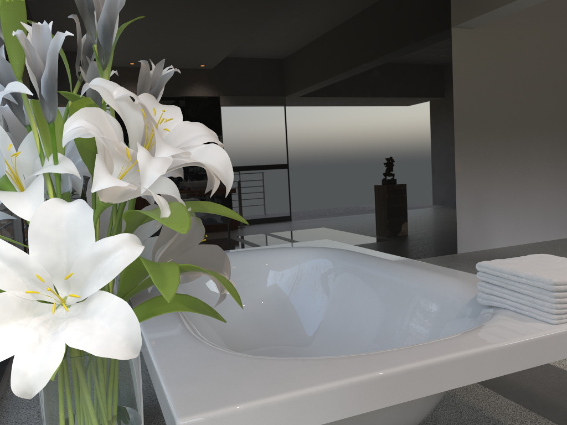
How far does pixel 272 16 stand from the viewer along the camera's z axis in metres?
4.24

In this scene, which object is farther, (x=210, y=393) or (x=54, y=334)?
(x=210, y=393)

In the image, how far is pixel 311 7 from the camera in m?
4.38

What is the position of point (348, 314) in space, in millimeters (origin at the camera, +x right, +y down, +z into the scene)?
(327, 535, 2465)

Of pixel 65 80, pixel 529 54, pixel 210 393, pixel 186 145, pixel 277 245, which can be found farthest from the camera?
pixel 529 54

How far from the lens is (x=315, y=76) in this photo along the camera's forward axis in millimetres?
4426

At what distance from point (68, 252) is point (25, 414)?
191 cm

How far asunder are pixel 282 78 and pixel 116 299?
3.96 meters

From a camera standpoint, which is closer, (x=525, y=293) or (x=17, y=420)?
(x=525, y=293)

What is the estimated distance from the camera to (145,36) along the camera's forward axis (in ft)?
12.7

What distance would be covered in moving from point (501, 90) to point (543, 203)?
1.39 m

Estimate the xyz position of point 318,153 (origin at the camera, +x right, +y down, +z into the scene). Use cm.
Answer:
(32, -50, 448)

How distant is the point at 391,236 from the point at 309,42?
1.99 m

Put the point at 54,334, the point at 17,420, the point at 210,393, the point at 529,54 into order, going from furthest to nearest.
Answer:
the point at 529,54, the point at 17,420, the point at 210,393, the point at 54,334

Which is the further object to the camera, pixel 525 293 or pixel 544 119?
pixel 544 119

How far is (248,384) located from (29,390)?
2.12 ft

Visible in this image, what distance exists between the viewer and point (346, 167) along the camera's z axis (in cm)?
459

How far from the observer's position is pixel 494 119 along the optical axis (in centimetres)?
523

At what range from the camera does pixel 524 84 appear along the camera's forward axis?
5369mm

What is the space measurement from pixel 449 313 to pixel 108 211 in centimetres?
145

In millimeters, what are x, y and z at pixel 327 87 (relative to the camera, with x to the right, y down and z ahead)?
(401, -1093, 4476)

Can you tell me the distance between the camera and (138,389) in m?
0.72

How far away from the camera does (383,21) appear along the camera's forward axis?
15.3 ft
